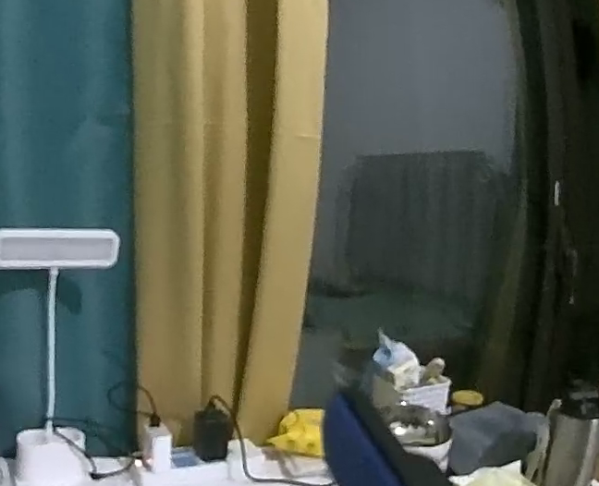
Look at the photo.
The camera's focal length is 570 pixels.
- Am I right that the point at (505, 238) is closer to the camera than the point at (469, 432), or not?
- No.
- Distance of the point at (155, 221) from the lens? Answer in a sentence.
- It's about 71.6 cm away.
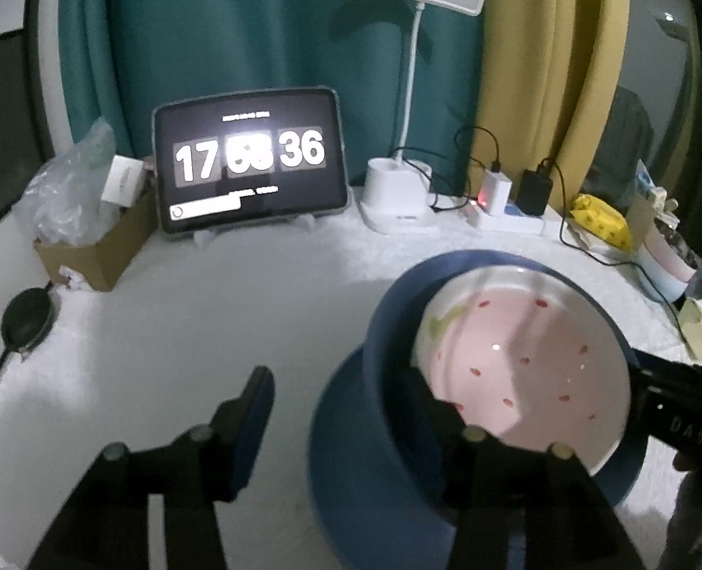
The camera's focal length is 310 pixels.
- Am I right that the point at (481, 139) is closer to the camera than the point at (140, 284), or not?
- No.
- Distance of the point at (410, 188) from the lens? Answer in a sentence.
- It's about 38.9 cm away.
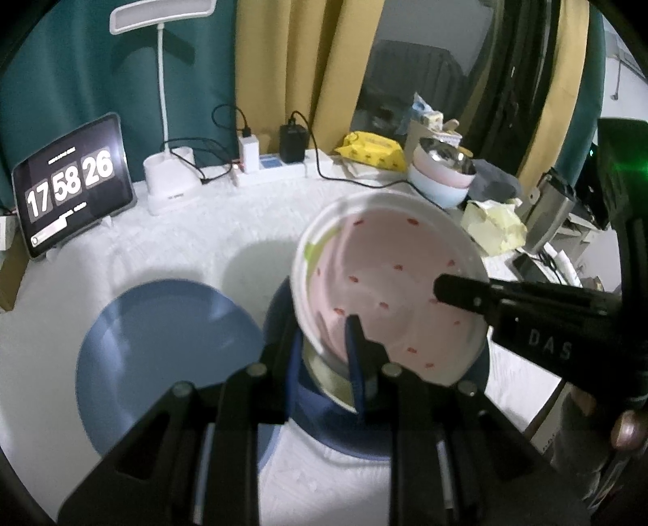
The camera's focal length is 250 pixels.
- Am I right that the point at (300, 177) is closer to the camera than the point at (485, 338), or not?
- No.
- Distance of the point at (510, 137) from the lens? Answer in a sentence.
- It's about 73.5 cm away.
